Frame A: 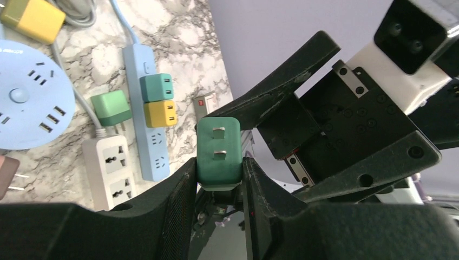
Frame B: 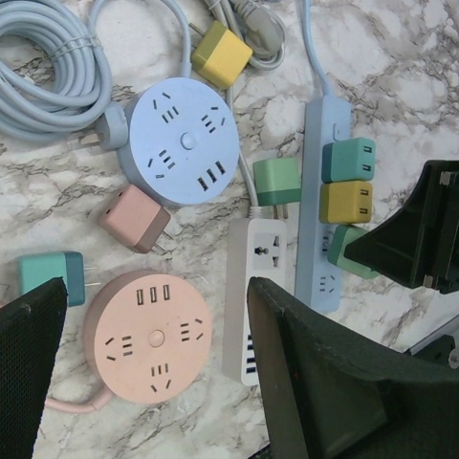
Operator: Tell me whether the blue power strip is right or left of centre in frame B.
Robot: Right
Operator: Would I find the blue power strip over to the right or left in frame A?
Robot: Left
